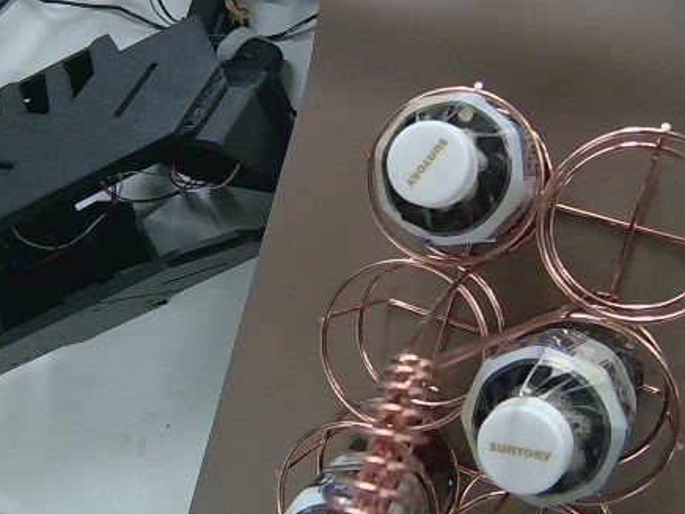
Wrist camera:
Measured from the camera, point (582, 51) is 440 mm away.
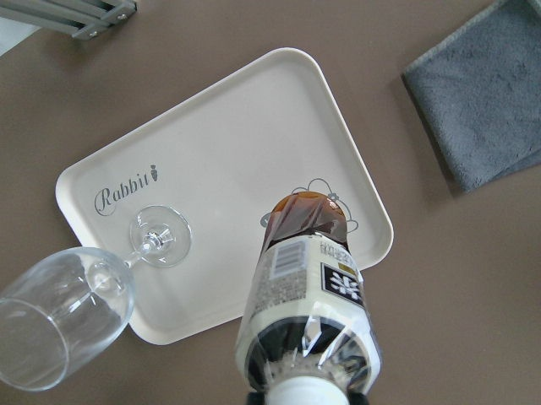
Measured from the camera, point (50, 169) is 423 mm away.
